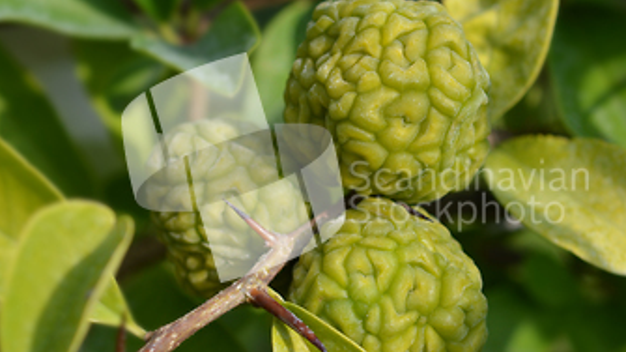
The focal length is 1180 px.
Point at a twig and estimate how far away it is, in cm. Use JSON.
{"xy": [191, 326], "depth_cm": 19.6}
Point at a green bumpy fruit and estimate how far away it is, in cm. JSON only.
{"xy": [393, 94], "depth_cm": 20.9}
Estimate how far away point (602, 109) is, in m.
0.28
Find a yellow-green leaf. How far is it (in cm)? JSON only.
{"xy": [55, 294], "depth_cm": 18.6}
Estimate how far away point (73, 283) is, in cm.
18.6
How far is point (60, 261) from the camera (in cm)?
18.5
